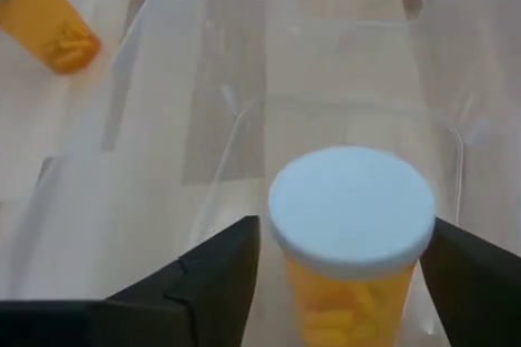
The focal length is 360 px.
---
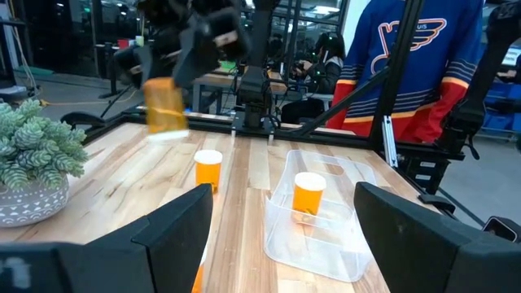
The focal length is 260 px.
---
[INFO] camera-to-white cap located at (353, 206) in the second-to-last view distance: 4 inches
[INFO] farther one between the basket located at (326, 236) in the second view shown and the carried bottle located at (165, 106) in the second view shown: The basket
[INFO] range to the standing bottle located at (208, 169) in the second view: 17 inches
